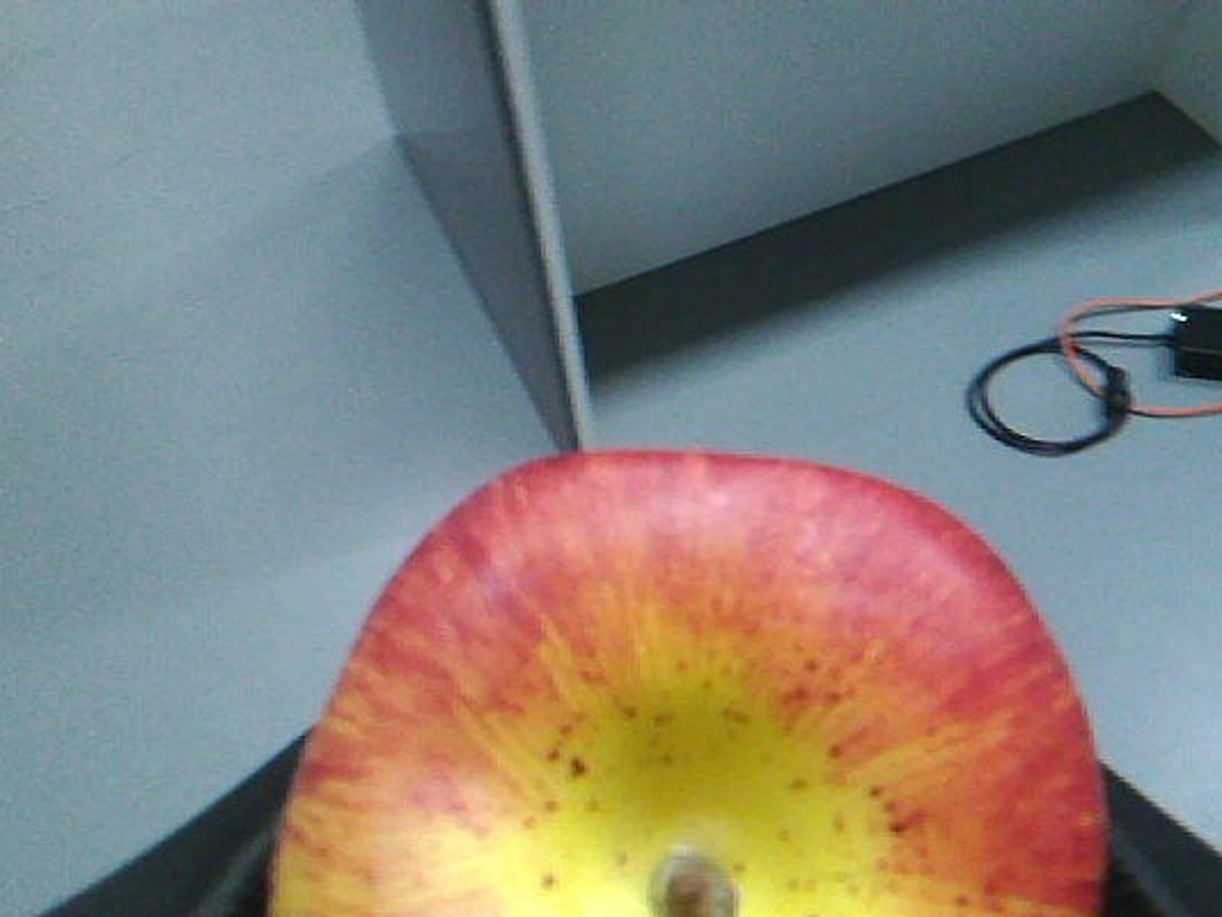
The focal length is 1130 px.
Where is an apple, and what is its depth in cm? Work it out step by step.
Location: (691, 780)
Edge pixels: (296, 776), (1099, 776)
Apparent size = 1099 − 296 = 803 px
Physical size ≈ 6.1 cm
Distance from the camera = focal length × physical size ÷ apparent size = 1130 × 6.1 ÷ 803 = 8.6 cm
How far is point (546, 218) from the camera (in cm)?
107.7
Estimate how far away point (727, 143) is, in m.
1.496
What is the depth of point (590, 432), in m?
1.338
